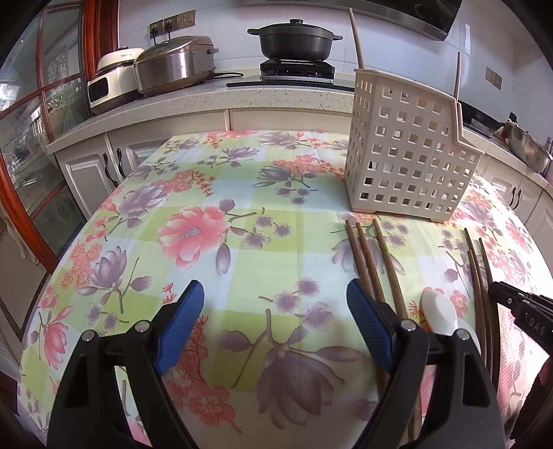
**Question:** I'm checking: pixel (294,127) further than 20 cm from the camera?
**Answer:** Yes.

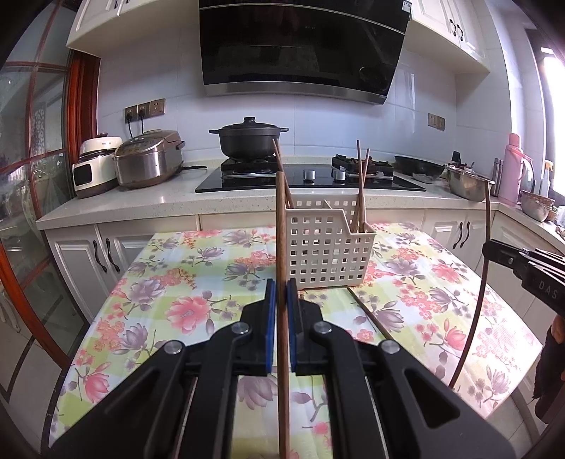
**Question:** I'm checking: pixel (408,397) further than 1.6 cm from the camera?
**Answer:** Yes.

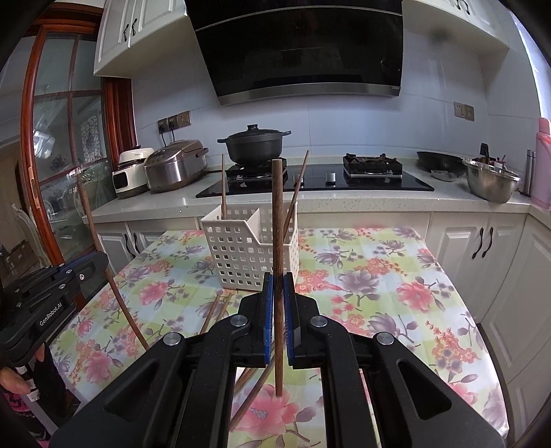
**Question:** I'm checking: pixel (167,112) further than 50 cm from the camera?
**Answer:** Yes.

